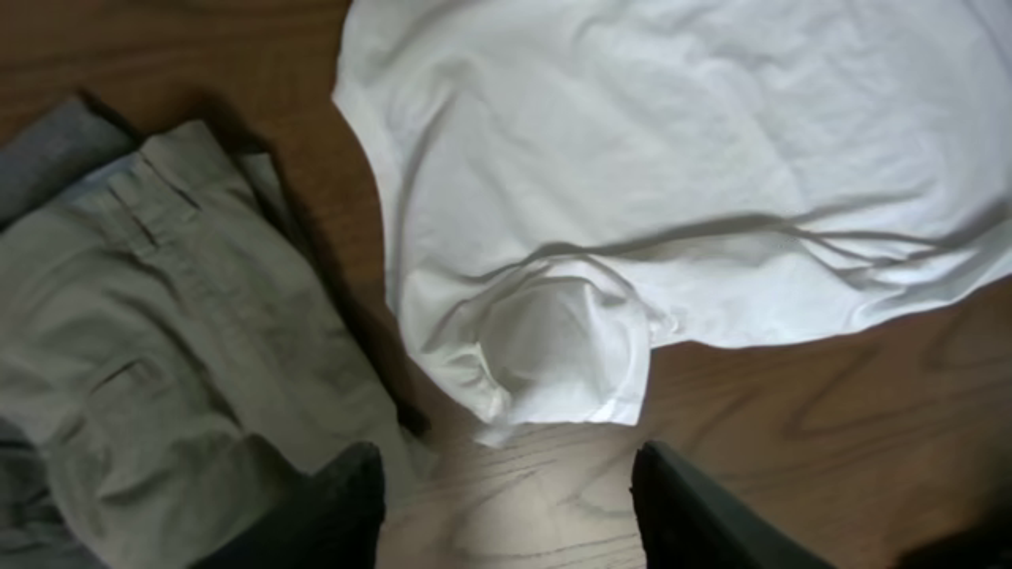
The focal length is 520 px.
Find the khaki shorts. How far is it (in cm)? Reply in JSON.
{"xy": [192, 388], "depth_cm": 30.4}
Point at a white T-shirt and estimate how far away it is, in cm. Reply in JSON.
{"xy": [704, 171], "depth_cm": 40.8}
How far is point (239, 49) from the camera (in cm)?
37.0
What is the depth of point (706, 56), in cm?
40.2
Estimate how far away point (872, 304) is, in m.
0.430
